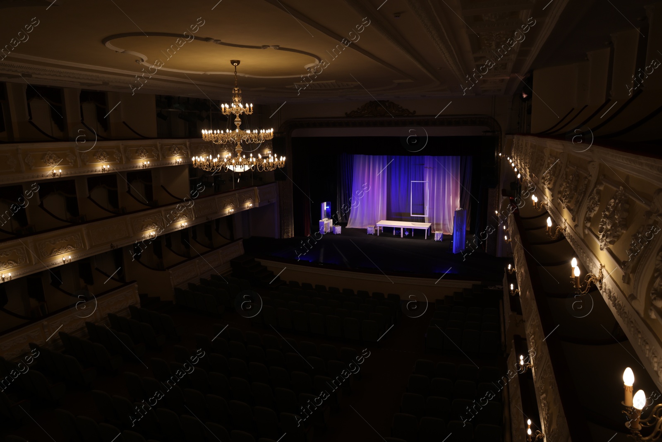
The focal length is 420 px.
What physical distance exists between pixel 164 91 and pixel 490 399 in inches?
452

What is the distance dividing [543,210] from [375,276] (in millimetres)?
5841

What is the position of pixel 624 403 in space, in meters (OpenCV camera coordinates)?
(1.38, 0.86, 1.96)

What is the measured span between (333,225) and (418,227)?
4437mm

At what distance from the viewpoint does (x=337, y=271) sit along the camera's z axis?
14.5 meters

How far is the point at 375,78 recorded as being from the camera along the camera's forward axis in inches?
393

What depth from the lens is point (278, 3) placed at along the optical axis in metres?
3.99

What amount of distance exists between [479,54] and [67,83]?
9.09m

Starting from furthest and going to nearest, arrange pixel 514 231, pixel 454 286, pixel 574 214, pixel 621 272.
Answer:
pixel 454 286
pixel 514 231
pixel 574 214
pixel 621 272

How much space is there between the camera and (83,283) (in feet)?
40.0

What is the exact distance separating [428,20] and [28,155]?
9299mm

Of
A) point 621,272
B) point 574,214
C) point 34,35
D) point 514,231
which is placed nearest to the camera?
point 621,272

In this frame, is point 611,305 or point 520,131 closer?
point 611,305

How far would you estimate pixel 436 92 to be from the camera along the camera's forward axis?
13.3 meters

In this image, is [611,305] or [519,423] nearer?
[611,305]

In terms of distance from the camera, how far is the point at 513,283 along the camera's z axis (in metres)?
10.0

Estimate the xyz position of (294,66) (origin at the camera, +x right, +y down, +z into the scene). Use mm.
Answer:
(-700, -2993, 8078)

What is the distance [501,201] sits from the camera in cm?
1528

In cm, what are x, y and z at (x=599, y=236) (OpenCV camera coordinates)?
(171, 10, 265)

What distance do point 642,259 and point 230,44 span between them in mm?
5626

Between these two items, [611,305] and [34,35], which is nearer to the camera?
[611,305]

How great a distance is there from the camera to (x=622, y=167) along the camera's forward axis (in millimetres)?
2361

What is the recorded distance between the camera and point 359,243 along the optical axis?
1880cm
